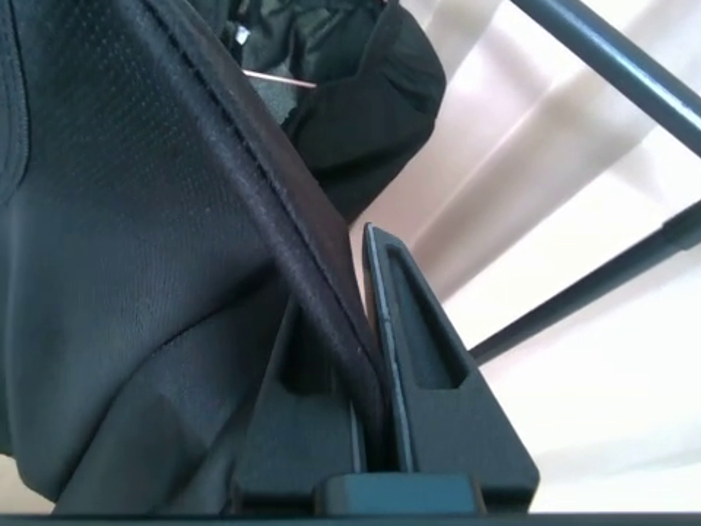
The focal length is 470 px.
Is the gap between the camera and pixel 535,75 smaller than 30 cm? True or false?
False

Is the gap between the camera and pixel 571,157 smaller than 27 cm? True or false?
False

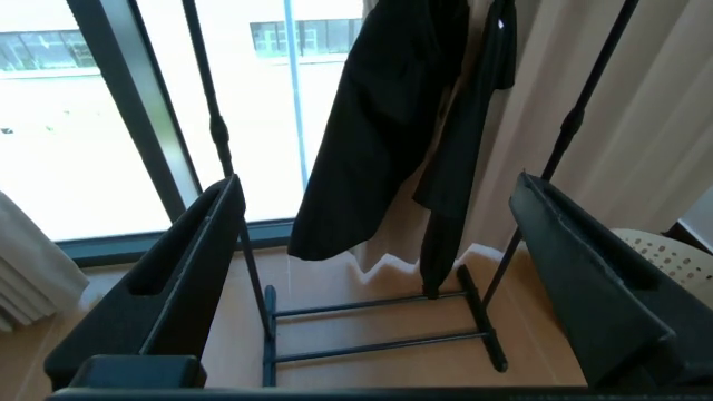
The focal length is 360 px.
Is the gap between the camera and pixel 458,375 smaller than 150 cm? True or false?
True

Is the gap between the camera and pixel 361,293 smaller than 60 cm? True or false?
False

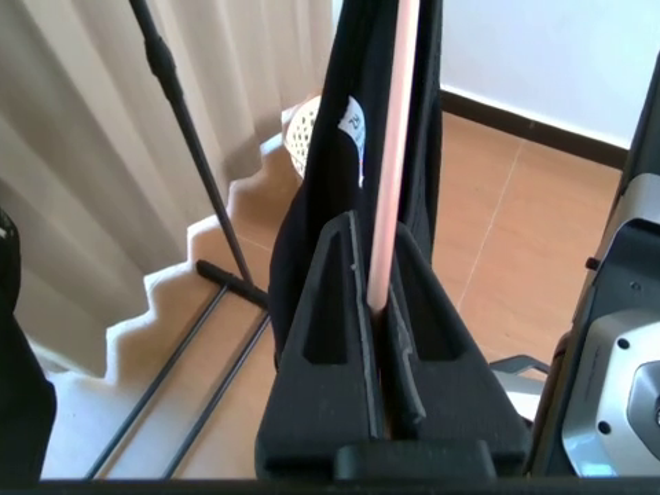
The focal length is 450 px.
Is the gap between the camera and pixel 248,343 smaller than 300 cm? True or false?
True

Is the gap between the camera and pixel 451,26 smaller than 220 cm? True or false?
True

